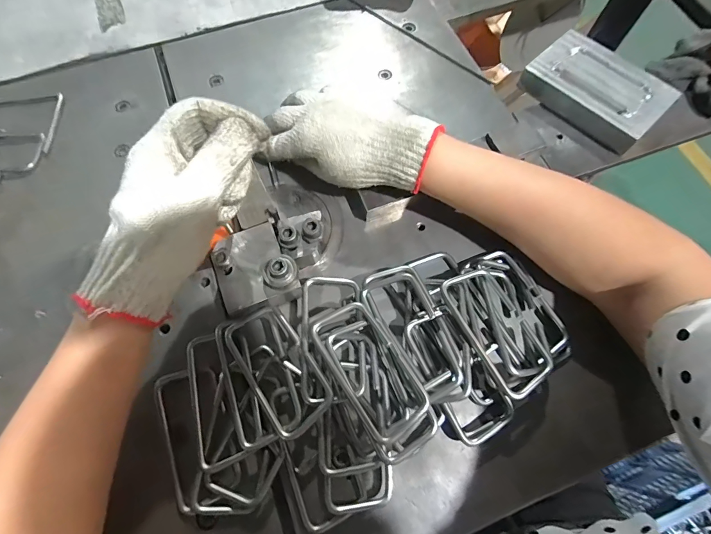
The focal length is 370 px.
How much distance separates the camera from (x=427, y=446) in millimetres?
296

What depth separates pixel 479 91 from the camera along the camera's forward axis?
16.96 inches

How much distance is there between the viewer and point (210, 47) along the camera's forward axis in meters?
0.448

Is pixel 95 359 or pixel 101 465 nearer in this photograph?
pixel 95 359

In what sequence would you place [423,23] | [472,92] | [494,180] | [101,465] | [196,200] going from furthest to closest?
[423,23] → [472,92] → [494,180] → [101,465] → [196,200]

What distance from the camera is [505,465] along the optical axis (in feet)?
0.955

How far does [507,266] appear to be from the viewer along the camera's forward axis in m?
0.339

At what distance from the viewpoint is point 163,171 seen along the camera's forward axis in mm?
225

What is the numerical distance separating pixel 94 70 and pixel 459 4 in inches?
19.35

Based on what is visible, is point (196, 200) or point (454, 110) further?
point (454, 110)

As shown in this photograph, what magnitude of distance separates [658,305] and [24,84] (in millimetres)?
684

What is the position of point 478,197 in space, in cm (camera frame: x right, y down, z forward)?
(10.3, -5.8, 30.7)

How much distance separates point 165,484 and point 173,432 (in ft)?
0.144

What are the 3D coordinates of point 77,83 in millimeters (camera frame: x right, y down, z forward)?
(-332, -219, 437)

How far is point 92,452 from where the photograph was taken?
23.8cm

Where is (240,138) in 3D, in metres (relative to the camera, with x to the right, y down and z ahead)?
(-0.072, -0.080, 0.228)

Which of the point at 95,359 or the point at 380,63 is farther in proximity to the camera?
the point at 380,63

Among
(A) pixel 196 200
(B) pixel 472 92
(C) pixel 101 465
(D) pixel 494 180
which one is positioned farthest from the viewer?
(B) pixel 472 92

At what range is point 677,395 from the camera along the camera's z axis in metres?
0.248

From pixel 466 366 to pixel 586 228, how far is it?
5.52 inches

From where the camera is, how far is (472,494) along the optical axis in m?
0.283

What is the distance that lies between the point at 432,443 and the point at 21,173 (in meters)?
0.487

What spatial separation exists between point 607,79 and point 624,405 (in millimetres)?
346
